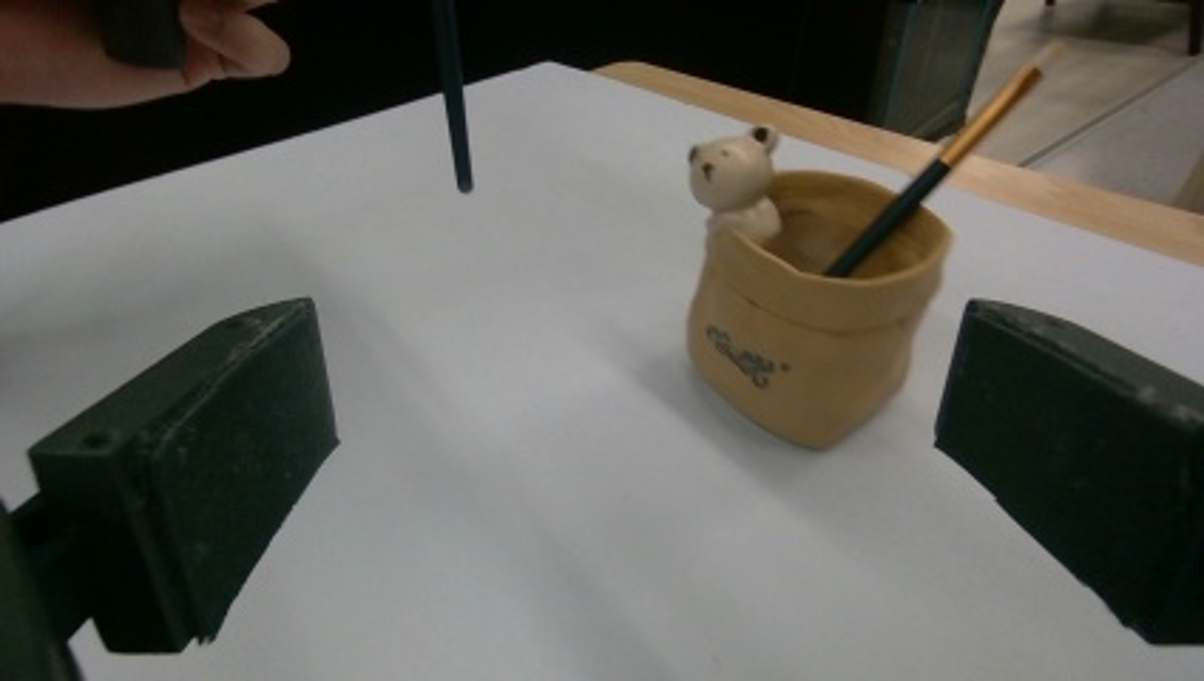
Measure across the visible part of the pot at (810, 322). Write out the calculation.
Physical span ≈ 9.4 cm
Edge pixels: (726, 399), (843, 175)
Span in the image = √((843 - 726)² + (399 - 175)²) = 253 px
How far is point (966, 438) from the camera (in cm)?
8.0
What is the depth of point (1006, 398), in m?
0.07
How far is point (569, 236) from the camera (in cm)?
36.1
